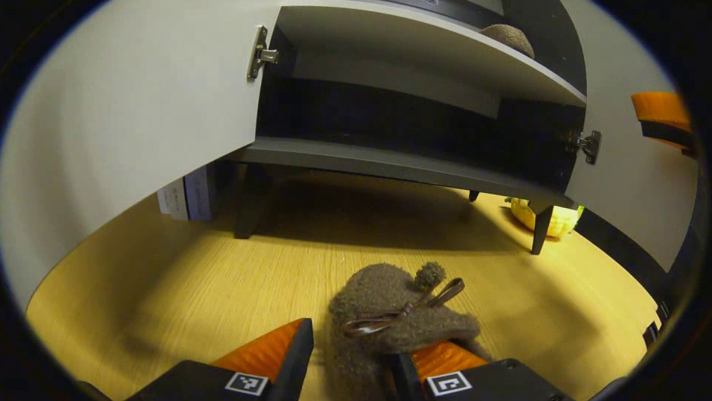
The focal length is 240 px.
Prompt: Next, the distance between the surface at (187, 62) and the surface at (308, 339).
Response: Approx. 0.190 m

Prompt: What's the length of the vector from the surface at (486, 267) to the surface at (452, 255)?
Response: Approx. 0.053 m

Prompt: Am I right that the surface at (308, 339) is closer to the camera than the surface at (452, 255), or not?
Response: Yes

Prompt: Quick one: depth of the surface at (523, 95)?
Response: Approx. 0.364 m

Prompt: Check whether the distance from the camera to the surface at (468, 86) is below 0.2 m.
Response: No

